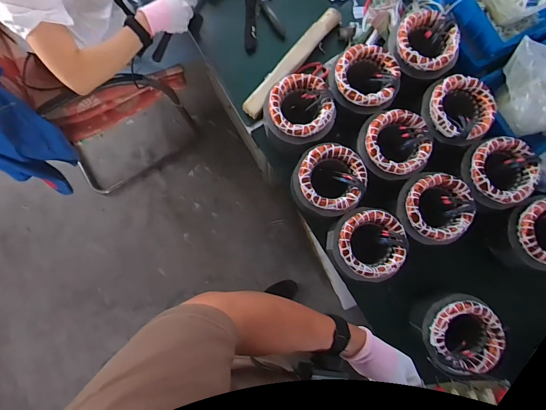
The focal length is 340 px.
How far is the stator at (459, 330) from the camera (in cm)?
65.7
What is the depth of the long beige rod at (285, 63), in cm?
81.6
